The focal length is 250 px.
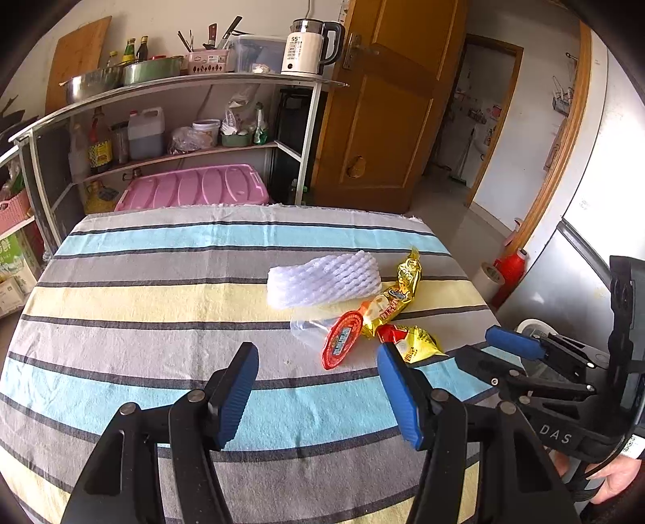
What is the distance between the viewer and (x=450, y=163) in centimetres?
279.1

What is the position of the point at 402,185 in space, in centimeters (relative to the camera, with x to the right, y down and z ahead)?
(50.3, -59.1, 137.9)

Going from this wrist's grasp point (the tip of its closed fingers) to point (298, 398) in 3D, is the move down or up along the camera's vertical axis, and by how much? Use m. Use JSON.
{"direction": "down", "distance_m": 0.046}

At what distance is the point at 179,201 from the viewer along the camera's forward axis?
2.145 ft

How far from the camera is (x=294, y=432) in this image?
0.462 ft

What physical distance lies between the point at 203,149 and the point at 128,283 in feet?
2.99

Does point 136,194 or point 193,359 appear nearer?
point 193,359

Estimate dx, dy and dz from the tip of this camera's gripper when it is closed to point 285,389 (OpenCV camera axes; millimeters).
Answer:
(-24, 41, 30)

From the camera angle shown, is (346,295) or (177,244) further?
(177,244)

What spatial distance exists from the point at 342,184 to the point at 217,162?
0.62 meters

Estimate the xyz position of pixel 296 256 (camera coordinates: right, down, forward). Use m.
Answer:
(-0.025, -0.028, 0.268)

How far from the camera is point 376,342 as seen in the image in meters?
0.20

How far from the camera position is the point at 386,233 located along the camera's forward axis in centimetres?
33.9

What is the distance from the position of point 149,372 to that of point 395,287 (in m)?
0.23

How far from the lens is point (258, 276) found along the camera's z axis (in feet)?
0.77

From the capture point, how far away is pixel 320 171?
1.05m

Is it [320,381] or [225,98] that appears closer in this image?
[320,381]

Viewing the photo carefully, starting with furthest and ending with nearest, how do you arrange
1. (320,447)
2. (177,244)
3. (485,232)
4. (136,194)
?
(485,232), (136,194), (177,244), (320,447)

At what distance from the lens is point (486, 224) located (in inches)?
78.07

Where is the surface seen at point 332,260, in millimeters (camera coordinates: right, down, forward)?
(11, -19, 216)

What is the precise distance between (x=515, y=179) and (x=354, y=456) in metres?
2.54

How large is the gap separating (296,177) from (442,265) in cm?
90.7

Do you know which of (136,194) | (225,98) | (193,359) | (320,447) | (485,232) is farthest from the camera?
(485,232)

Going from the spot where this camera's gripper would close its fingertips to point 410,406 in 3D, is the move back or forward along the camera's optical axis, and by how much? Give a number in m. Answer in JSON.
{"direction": "back", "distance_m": 0.059}

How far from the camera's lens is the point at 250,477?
0.369ft

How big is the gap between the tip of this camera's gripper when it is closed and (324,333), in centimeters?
7.3

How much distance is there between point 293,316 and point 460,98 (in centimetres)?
355.3
